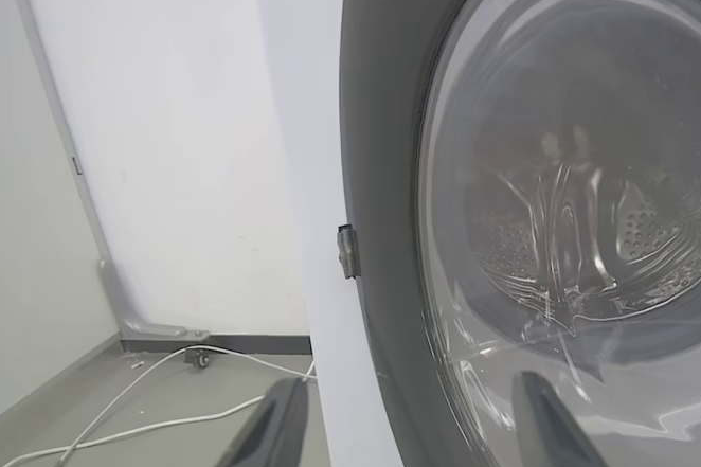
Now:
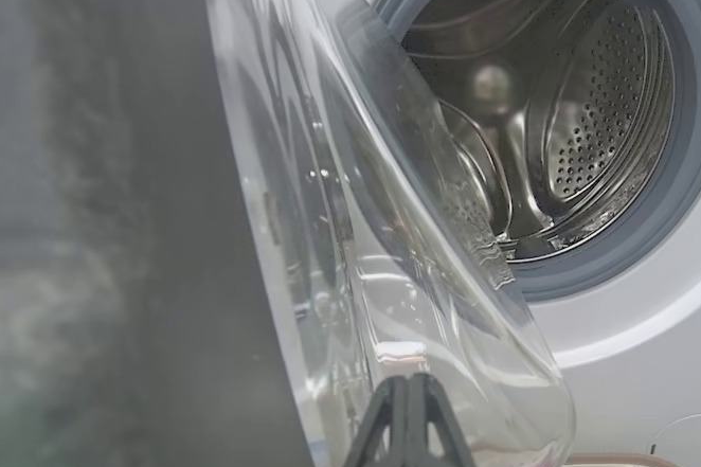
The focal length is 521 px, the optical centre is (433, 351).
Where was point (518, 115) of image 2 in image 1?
[591, 174]
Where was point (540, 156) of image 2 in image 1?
[610, 216]
